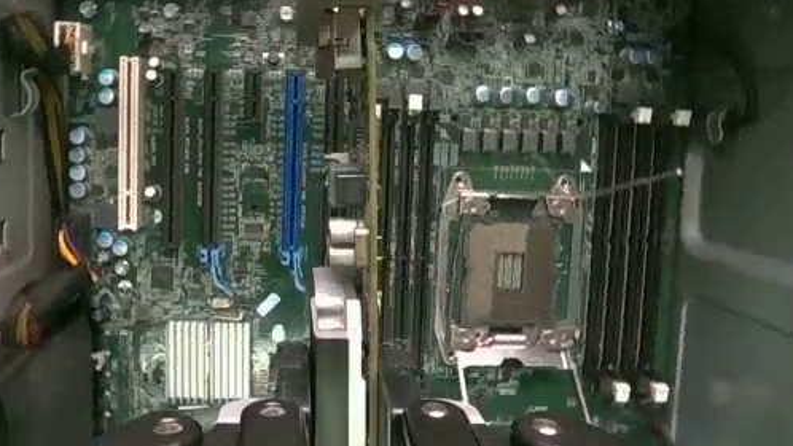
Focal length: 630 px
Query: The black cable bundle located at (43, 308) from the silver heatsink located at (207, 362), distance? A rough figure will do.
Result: 10 cm
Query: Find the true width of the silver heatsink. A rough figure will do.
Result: 4 cm
